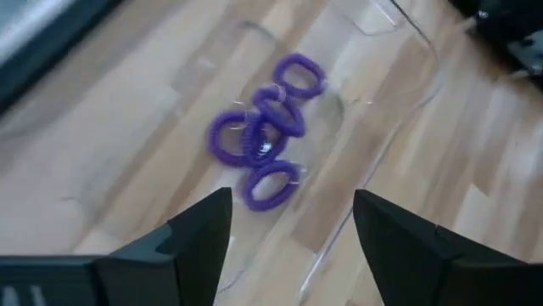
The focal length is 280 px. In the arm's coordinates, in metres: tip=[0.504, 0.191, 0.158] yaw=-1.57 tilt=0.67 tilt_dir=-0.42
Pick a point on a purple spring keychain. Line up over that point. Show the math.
Purple spring keychain: at (259, 205)
Going straight down, the gripper lands at: (235, 216)
Error right in the image ≈ 0.020 m
Error up in the image ≈ 0.010 m
Image right, in the arm's axes = (cos(yaw), sin(yaw)) = (cos(-1.57), sin(-1.57)) = (0.001, -1.000)
Image up, in the arm's axes = (-sin(yaw), cos(yaw)) = (1.000, 0.001)
Move = error right × image right + error up × image up = 0.020 × (0.001, -1.000) + 0.010 × (1.000, 0.001) = (0.010, -0.020) m
Target = tip + move = (0.504, 0.191) + (0.010, -0.020) = (0.514, 0.171) m
Length of the move = √(0.010² + (-0.020)²) = 0.022 m
Lined up before moving (within 0.02 m)? 0.022 ≥ 0.02, so no
